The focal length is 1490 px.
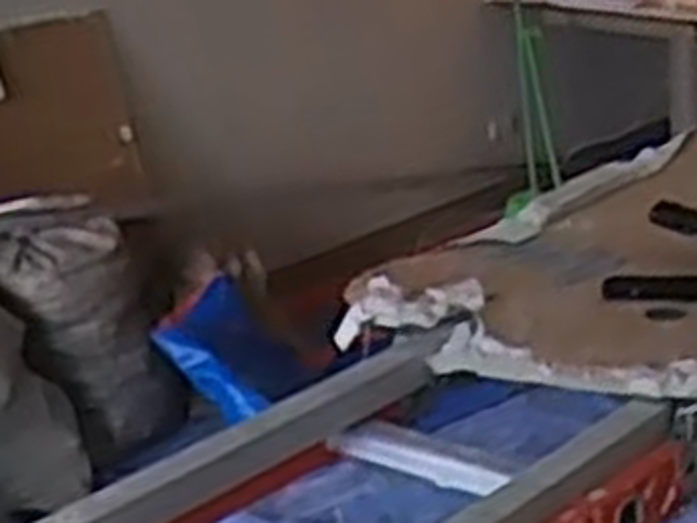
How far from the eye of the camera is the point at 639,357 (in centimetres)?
127.1

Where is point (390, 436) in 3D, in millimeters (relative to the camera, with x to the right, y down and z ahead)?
(35, 151, 1305)

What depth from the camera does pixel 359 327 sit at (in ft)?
4.621

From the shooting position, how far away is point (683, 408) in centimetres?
119.1

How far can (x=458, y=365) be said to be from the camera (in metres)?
1.350

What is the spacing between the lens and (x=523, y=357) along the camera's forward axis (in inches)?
51.41

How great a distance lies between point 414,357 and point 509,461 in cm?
20.2

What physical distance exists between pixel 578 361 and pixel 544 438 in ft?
0.402

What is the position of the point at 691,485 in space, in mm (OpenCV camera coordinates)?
(280, 184, 1201)

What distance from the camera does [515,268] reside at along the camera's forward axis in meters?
1.491

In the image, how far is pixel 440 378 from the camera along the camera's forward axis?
1364 millimetres

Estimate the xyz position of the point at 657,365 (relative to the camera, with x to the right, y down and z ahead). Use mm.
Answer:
(258, 86, 1238)

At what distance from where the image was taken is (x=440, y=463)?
48.40 inches

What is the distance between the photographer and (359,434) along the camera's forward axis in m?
1.324
